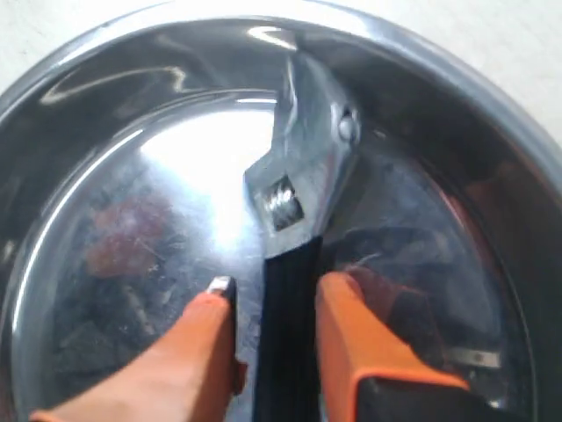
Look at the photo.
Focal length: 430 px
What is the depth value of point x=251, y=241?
~14.6 centimeters.
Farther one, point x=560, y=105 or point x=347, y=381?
Point x=560, y=105.
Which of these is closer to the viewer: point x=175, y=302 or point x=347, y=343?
Point x=347, y=343.
